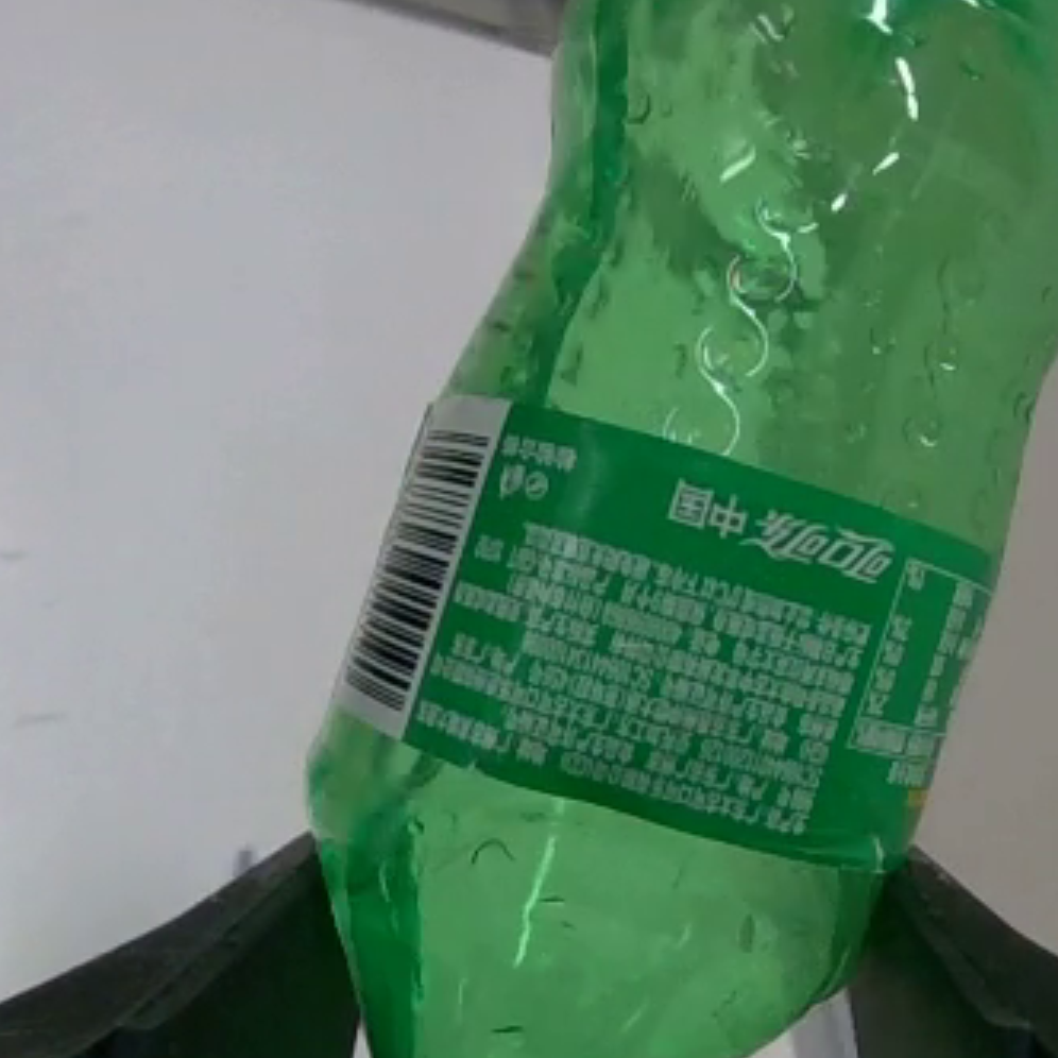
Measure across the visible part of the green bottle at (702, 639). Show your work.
True size ~ 5.1 cm
Opposite edges: (389, 529), (945, 725)
Apparent size = sqrt((945 - 389)**2 + (725 - 529)**2) = 590 px
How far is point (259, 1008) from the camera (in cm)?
10.2
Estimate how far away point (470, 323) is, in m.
0.610
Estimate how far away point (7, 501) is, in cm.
46.5
